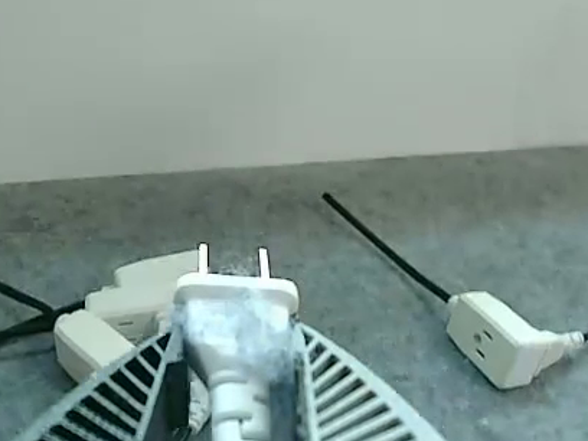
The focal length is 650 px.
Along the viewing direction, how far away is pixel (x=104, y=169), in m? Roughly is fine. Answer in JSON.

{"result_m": 0.47}

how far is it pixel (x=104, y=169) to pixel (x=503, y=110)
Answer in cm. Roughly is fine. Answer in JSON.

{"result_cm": 33}

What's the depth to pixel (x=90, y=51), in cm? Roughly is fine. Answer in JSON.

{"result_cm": 42}

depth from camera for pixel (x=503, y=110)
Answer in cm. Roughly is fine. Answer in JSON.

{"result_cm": 56}

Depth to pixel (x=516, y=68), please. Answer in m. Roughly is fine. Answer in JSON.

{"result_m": 0.54}

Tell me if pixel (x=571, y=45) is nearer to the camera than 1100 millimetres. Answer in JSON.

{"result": true}

